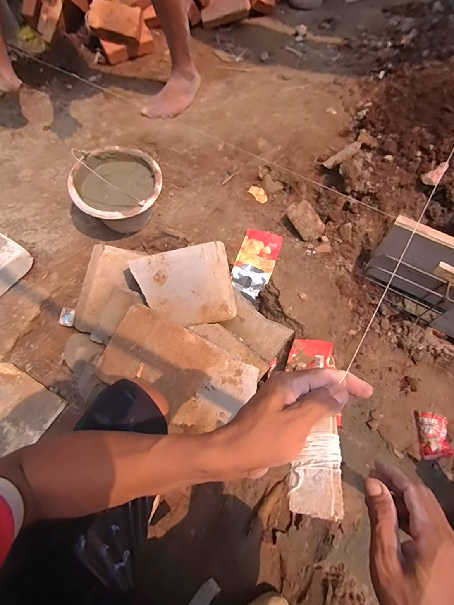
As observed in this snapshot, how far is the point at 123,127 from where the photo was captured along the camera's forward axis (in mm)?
1036

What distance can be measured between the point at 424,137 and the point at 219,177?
23.93 inches

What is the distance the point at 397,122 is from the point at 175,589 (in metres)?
1.291

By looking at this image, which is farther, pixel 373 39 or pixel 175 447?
pixel 373 39

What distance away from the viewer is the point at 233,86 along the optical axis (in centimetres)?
110.9

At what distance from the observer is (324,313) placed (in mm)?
871

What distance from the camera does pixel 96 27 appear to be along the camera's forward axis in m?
1.058

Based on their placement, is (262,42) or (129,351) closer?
(129,351)

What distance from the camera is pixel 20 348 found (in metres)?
0.797

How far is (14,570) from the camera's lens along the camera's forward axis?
360 mm

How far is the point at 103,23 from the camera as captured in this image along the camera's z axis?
105.6 centimetres

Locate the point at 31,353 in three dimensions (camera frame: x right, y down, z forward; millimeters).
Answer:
(-515, 134, 808)

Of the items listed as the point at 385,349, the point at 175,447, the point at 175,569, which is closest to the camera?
the point at 175,447

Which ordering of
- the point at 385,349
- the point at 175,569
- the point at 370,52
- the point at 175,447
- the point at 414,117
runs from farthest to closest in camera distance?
the point at 370,52 → the point at 414,117 → the point at 385,349 → the point at 175,569 → the point at 175,447

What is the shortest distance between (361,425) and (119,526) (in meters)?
0.575

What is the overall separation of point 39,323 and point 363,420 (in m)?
0.877

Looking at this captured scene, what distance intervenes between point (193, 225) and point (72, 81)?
2.242 ft

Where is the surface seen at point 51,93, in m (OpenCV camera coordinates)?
(-0.619, -0.735, 1.077)

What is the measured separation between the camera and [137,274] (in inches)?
31.34

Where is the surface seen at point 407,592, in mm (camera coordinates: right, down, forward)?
(146, 235, 248)

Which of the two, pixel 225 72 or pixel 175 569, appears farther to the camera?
pixel 225 72

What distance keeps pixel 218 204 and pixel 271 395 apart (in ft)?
2.728

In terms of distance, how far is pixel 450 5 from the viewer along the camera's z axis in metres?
1.206
